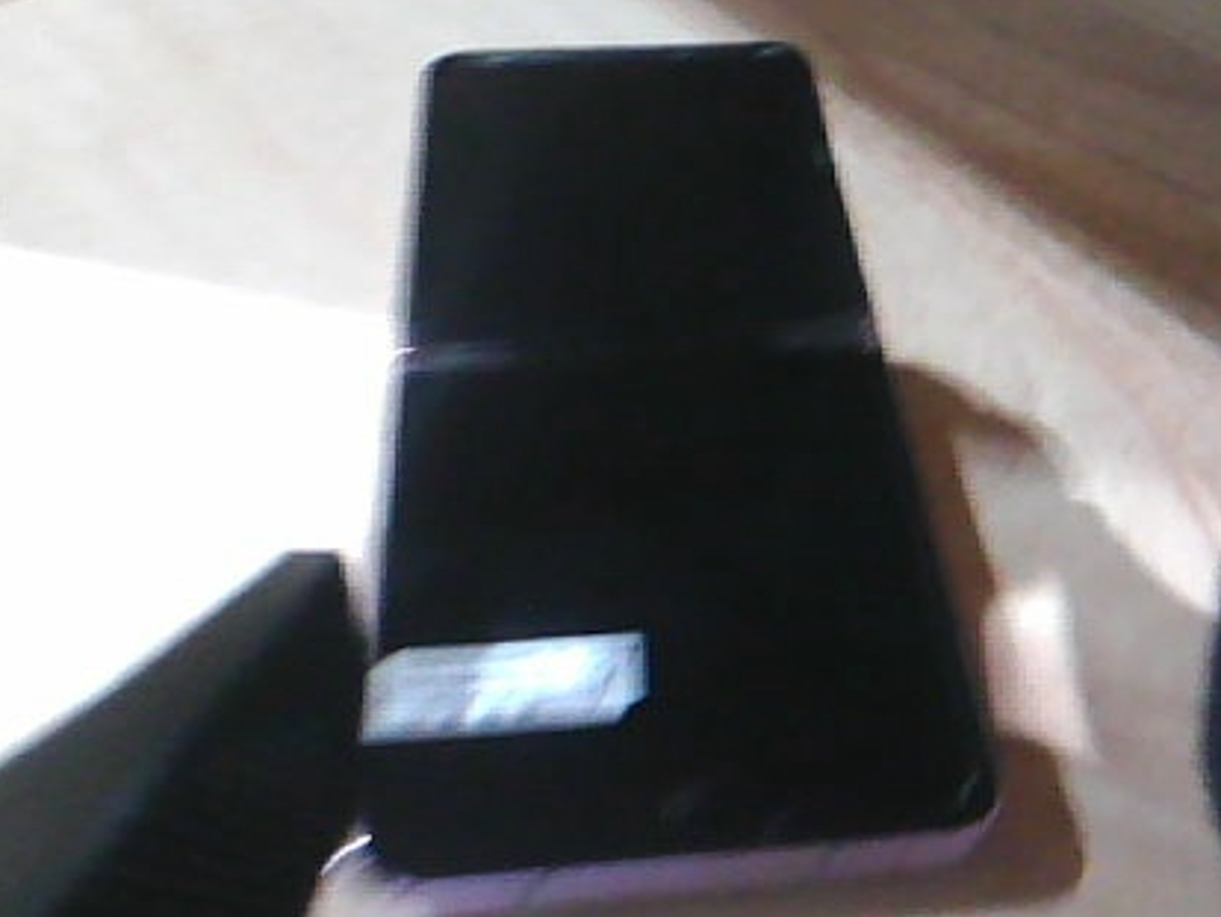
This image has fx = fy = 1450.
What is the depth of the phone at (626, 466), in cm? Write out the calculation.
Real size ≈ 7.9 cm
Endpoints: (385, 485), (908, 445)
Size in the image = sqrt((908 - 385)^2 + (485 - 445)^2) = 525 px
Depth = focal length * real size / size in the image = 1450 * 7.9 / 525 = 21.8 cm
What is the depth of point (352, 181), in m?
0.280
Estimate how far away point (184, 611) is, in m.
0.205
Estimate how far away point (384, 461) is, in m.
0.220
